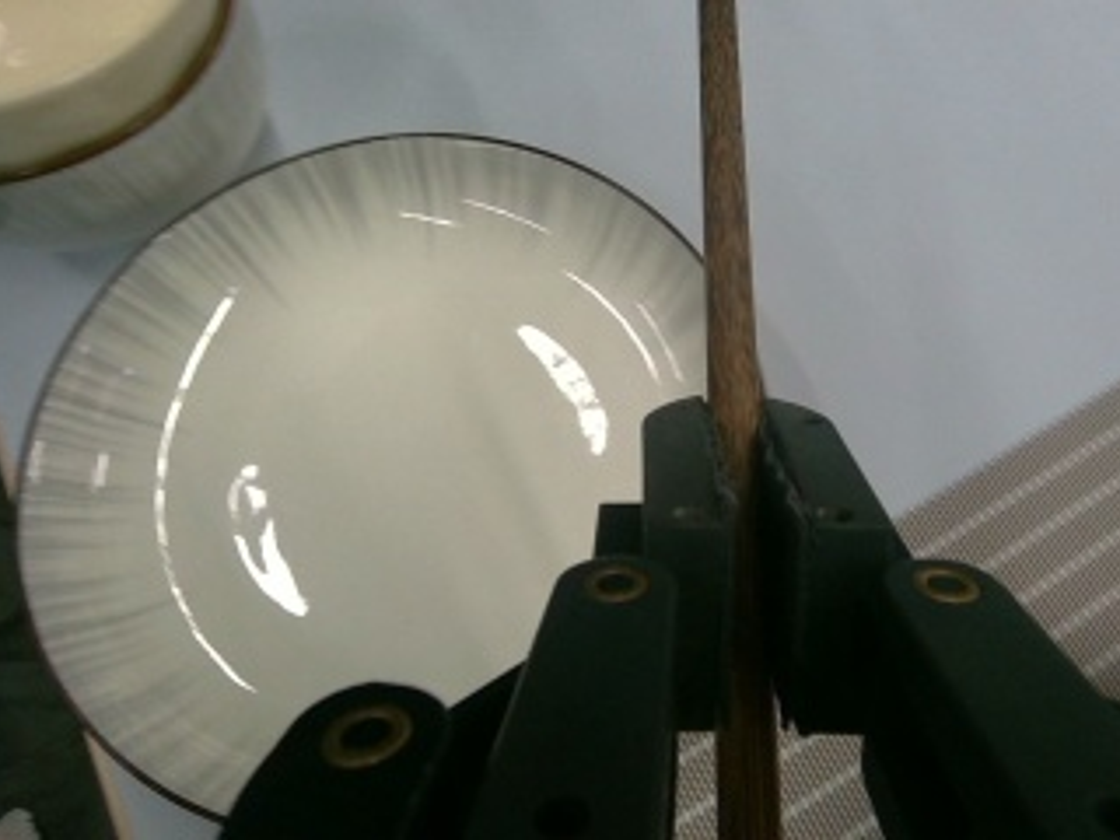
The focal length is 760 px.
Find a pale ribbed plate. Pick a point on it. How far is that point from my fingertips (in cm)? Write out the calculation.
Where the fingertips would meet: at (723, 462), depth ~ 11.2 cm
Pale ribbed plate: at (369, 365), depth ~ 22.3 cm
Ahead = object depth - fingertip depth = 22.3 - 11.2 = 11.1 cm
Right of the fingertips ~ -9.5 cm
Down from the fingertips ~ -2.2 cm
Total distance = sqrt(ahead**2 + right**2 + down**2) = sqrt(11.1**2 + (-9.5)**2 + (-2.2)**2) = 14.8 cm
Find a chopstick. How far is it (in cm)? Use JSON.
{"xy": [740, 757], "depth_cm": 8.3}
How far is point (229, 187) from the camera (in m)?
0.208
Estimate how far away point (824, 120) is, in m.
0.276
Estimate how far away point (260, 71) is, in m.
0.223
